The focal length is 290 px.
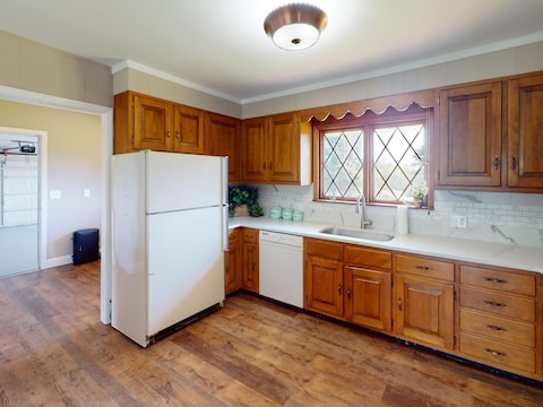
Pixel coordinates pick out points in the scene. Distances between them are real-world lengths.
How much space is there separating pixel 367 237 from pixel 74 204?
464cm

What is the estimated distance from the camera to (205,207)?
9.37 feet

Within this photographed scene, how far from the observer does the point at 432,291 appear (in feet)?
6.89

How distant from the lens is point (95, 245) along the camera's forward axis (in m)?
4.89

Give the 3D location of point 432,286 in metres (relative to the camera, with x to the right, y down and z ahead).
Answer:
(1.22, 0.63, 2.09)

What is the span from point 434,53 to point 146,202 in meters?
2.63

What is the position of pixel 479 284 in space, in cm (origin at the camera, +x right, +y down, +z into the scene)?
(145, 56, 190)

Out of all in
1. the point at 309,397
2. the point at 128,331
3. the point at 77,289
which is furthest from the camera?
the point at 77,289

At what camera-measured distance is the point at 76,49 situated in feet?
8.06

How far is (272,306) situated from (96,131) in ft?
13.9

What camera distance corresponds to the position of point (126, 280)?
2622 mm

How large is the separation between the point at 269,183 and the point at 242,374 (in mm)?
2090

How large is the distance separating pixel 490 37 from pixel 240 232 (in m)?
2.86

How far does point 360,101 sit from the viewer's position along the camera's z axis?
280 centimetres

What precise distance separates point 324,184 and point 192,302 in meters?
1.94

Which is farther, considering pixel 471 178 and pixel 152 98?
pixel 152 98

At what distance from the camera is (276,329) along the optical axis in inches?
104

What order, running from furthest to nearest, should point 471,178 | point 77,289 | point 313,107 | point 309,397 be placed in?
point 77,289
point 313,107
point 471,178
point 309,397

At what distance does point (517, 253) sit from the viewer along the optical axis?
1.96 m

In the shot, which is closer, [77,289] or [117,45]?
[117,45]

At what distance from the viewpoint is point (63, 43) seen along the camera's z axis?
237 cm

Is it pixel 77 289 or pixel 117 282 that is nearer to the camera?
pixel 117 282

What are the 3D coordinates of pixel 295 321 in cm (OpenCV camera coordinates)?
(25, 114, 278)
